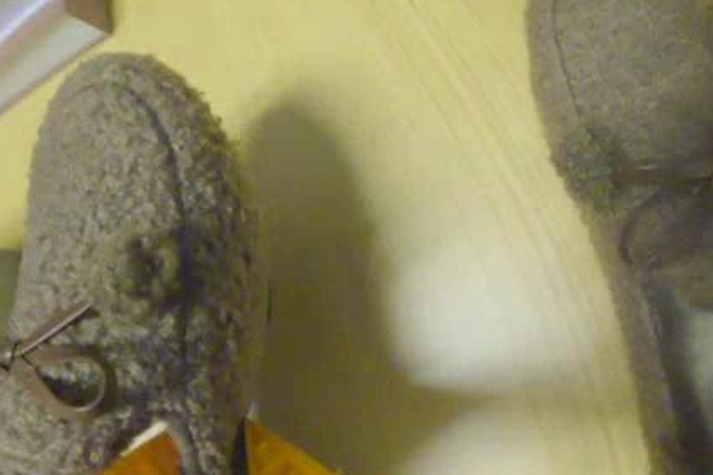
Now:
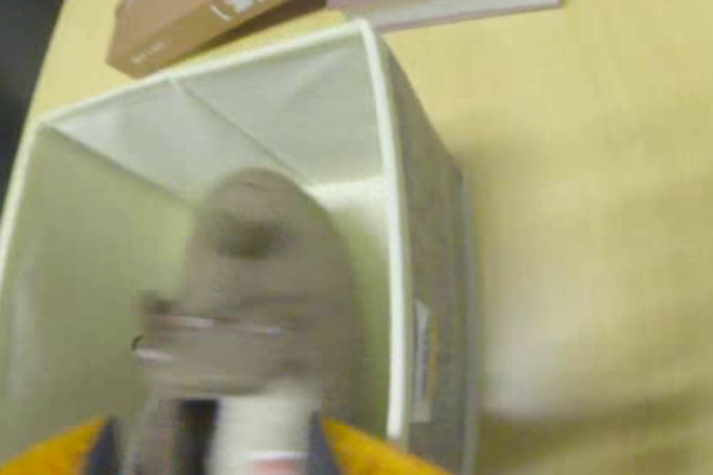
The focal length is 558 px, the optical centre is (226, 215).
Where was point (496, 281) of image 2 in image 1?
hidden
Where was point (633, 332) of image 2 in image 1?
hidden
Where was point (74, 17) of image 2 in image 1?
out of view
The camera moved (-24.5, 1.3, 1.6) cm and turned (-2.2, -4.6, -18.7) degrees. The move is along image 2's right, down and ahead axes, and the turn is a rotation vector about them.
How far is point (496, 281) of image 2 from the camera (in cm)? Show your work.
In image 1: hidden, so can't triangulate
Depth ≈ 29.7 cm
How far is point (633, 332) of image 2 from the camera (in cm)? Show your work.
In image 1: hidden, so can't triangulate
Depth ≈ 24.0 cm
